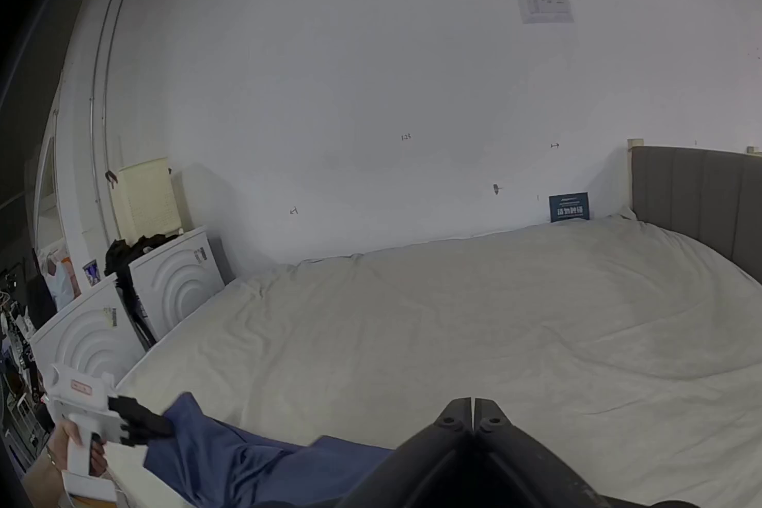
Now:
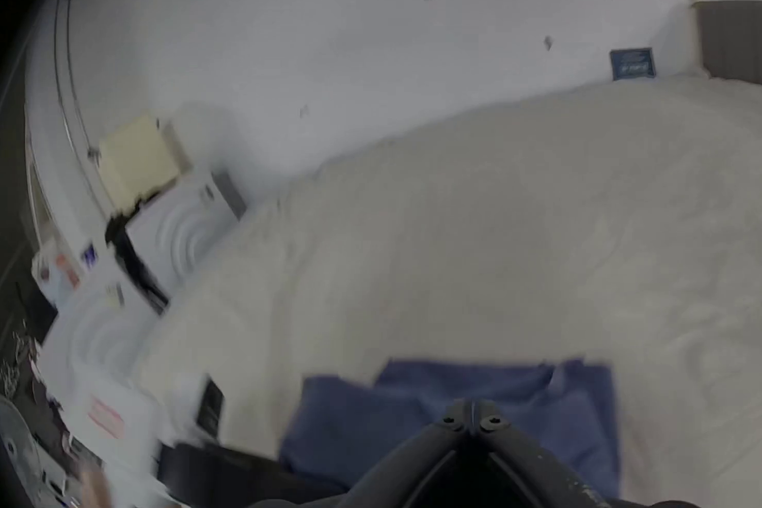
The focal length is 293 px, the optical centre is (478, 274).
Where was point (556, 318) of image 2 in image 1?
[396, 432]
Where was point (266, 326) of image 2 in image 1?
[246, 398]
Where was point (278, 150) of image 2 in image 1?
[267, 236]
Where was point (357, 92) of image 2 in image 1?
[338, 207]
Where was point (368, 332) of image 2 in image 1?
[307, 419]
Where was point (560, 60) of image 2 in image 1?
[505, 204]
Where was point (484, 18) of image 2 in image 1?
[446, 162]
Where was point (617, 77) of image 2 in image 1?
[554, 220]
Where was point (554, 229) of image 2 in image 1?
[418, 379]
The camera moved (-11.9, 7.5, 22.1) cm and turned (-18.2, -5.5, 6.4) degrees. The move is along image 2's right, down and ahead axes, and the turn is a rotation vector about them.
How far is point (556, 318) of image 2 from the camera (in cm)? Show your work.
Same point in image 1: (396, 432)
Lens distortion: too large to triangulate
Estimated depth ~ 21.3 cm
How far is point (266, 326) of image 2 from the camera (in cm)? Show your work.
Same point in image 1: (246, 398)
Lens distortion: too large to triangulate
Estimated depth ~ 31.8 cm
